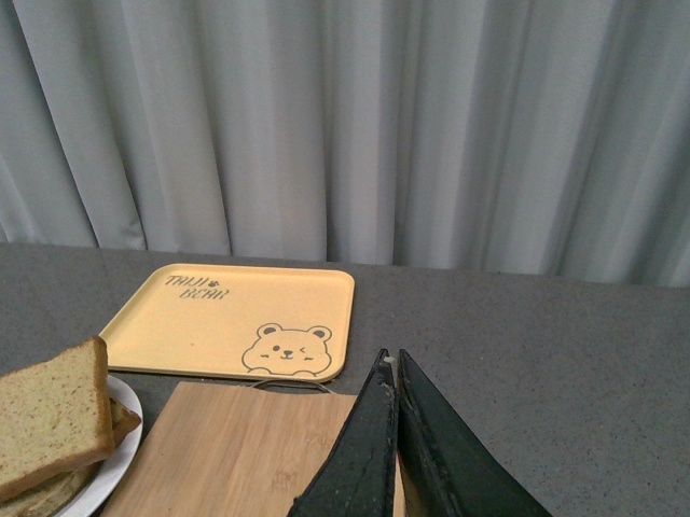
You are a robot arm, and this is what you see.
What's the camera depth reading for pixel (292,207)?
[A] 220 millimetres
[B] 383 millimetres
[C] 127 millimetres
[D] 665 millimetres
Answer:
D
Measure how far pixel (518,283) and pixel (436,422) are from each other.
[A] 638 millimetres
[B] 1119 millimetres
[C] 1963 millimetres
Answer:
A
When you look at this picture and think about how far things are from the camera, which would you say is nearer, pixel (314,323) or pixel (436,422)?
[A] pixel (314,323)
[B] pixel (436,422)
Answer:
B
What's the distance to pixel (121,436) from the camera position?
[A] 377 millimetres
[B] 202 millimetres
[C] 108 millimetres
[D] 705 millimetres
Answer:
A
